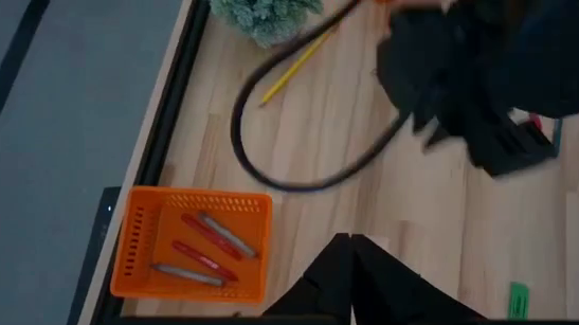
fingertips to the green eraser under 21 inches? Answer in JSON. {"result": true}
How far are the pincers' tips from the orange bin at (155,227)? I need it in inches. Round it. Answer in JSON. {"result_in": 14}
